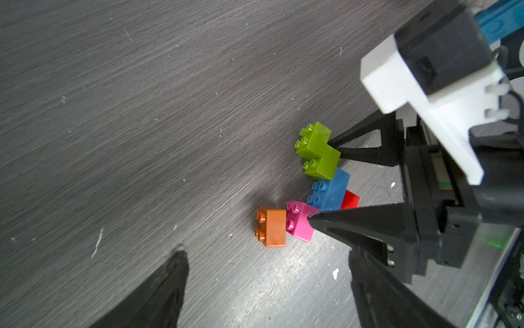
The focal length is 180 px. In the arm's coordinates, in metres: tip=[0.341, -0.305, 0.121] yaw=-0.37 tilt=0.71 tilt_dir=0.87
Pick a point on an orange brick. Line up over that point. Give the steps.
Orange brick: at (270, 231)
Going straight down, the gripper lands at: (239, 230)
Gap right in the picture ≈ 0.024 m
Gap up in the picture ≈ 0.003 m
Picture right, in the arm's axes = (cos(yaw), sin(yaw)) = (cos(-0.37), sin(-0.37)) = (0.932, -0.362)
Picture up, in the arm's axes = (-sin(yaw), cos(yaw)) = (0.362, 0.932)
Move = gap right × picture right + gap up × picture up = 0.024 × (0.932, -0.362) + 0.003 × (0.362, 0.932) = (0.023, -0.006) m
Goal = tip + move = (0.341, -0.305) + (0.023, -0.006) = (0.364, -0.311) m
Distance to move = √(0.023² + (-0.006)²) = 0.024 m
Lined up before the move (within 0.02 m)? 0.024 ≥ 0.02, so no
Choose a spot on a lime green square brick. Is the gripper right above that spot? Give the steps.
Lime green square brick: at (310, 147)
Going straight down, the gripper lands at: (239, 230)
Gap right in the picture ≈ 0.065 m
Gap up in the picture ≈ 0.078 m
Picture right, in the arm's axes = (cos(yaw), sin(yaw)) = (cos(-0.37), sin(-0.37)) = (0.932, -0.362)
Picture up, in the arm's axes = (-sin(yaw), cos(yaw)) = (0.362, 0.932)
Move = gap right × picture right + gap up × picture up = 0.065 × (0.932, -0.362) + 0.078 × (0.362, 0.932) = (0.089, 0.049) m
Goal = tip + move = (0.341, -0.305) + (0.089, 0.049) = (0.430, -0.256) m
Distance to move = √(0.089² + 0.049²) = 0.102 m
Lined up (within 0.02 m)? 0.102 ≥ 0.02, so no
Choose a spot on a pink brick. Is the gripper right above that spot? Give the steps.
Pink brick: at (299, 228)
Going straight down, the gripper lands at: (239, 230)
Gap right in the picture ≈ 0.052 m
Gap up in the picture ≈ 0.004 m
Picture right, in the arm's axes = (cos(yaw), sin(yaw)) = (cos(-0.37), sin(-0.37)) = (0.932, -0.362)
Picture up, in the arm's axes = (-sin(yaw), cos(yaw)) = (0.362, 0.932)
Move = gap right × picture right + gap up × picture up = 0.052 × (0.932, -0.362) + 0.004 × (0.362, 0.932) = (0.050, -0.015) m
Goal = tip + move = (0.341, -0.305) + (0.050, -0.015) = (0.391, -0.320) m
Distance to move = √(0.050² + (-0.015)²) = 0.052 m
Lined up (within 0.02 m)? 0.052 ≥ 0.02, so no
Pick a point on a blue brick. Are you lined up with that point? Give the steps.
Blue brick: at (326, 198)
Going straight down, the gripper lands at: (239, 230)
Gap right in the picture ≈ 0.083 m
Gap up in the picture ≈ 0.030 m
Picture right, in the arm's axes = (cos(yaw), sin(yaw)) = (cos(-0.37), sin(-0.37)) = (0.932, -0.362)
Picture up, in the arm's axes = (-sin(yaw), cos(yaw)) = (0.362, 0.932)
Move = gap right × picture right + gap up × picture up = 0.083 × (0.932, -0.362) + 0.030 × (0.362, 0.932) = (0.088, -0.002) m
Goal = tip + move = (0.341, -0.305) + (0.088, -0.002) = (0.429, -0.307) m
Distance to move = √(0.088² + (-0.002)²) = 0.088 m
Lined up (within 0.02 m)? 0.088 ≥ 0.02, so no
